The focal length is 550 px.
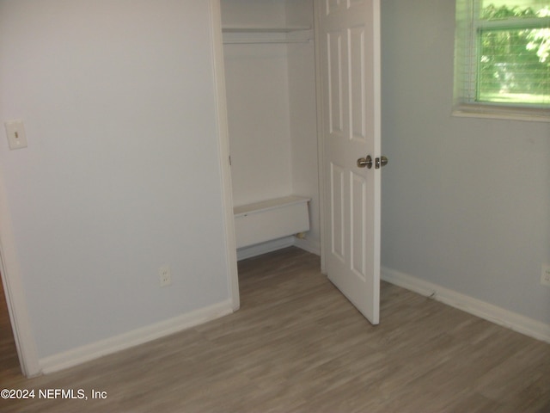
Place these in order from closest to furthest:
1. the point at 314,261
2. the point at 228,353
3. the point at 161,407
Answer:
1. the point at 161,407
2. the point at 228,353
3. the point at 314,261

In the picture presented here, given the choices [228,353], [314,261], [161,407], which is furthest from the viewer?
[314,261]

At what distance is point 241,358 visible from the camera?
2.81 metres

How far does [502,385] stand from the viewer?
2.46 meters

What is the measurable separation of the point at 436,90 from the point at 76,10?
194 cm

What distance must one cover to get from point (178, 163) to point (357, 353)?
139 centimetres

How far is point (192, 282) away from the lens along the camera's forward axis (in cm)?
320

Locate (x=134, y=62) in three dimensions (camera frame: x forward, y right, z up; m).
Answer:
(2.80, -0.72, 0.74)

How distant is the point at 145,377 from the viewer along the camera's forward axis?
2.69 meters

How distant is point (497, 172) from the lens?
113 inches

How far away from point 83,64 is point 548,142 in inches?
89.5

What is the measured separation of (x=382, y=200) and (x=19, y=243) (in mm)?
2168

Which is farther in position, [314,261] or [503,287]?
[314,261]

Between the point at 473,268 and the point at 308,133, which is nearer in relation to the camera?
the point at 473,268

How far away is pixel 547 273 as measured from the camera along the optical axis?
275 cm

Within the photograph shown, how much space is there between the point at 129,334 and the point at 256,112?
1875 millimetres

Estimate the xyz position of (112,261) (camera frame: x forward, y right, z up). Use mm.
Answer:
(2895, -862, -289)

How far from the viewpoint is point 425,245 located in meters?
3.36

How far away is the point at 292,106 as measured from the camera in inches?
164

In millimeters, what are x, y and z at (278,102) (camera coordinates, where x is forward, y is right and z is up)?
(4152, 23, 786)

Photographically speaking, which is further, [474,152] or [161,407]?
[474,152]

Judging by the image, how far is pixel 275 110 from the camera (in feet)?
13.6

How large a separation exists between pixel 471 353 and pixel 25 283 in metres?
2.23
